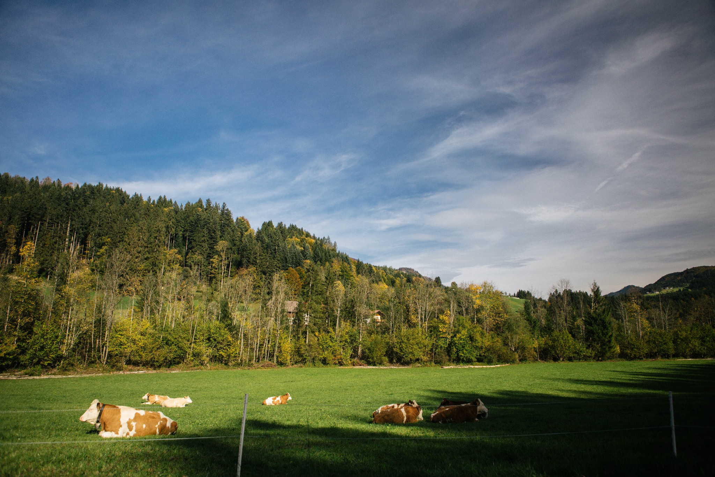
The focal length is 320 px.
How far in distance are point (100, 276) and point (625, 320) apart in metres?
120

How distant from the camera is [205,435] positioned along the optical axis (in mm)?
10266

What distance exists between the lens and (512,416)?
552 inches

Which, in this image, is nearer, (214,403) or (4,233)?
(214,403)

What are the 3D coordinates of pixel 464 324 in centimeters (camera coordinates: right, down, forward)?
(2070, 1660, 6216)

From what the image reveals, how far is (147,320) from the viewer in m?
48.8

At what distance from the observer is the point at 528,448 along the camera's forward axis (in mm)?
8133

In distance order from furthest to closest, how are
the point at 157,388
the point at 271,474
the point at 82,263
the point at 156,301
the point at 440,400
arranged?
the point at 82,263, the point at 156,301, the point at 157,388, the point at 440,400, the point at 271,474

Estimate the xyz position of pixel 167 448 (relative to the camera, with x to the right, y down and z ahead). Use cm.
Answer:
(-498, 550, 839)

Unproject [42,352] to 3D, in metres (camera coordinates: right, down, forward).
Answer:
(-37.74, 13.69, 38.41)

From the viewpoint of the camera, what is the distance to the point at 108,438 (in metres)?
9.98

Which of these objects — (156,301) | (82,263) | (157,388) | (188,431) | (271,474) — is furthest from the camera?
(82,263)

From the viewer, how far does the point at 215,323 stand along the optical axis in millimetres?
52531

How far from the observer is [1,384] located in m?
27.6

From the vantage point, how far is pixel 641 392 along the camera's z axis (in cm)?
2023

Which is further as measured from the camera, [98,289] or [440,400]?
[98,289]

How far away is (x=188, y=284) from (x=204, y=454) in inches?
2751

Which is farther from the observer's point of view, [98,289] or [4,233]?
[4,233]

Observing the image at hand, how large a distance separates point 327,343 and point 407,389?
34.2 metres

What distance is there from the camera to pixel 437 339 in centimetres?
6138

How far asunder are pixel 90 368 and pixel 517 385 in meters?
49.4

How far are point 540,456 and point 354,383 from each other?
87.2ft

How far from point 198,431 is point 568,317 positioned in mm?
84250
